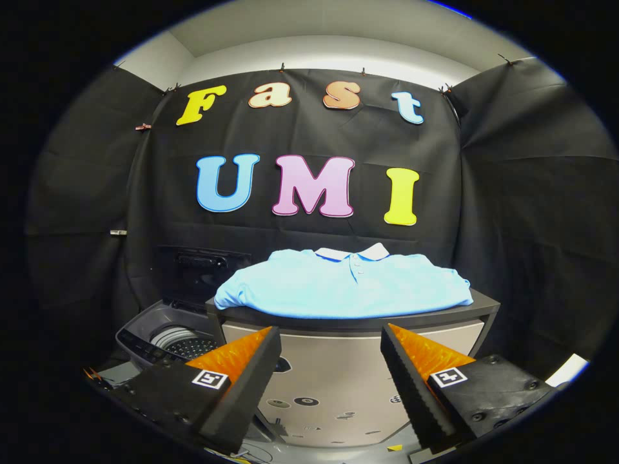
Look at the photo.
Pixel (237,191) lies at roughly 93.6 cm from the camera.
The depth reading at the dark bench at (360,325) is 22.7 cm.
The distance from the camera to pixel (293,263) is 38.9 cm.
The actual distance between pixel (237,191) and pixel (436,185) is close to 96.4 cm.
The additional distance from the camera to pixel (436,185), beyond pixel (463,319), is 67.5 cm.
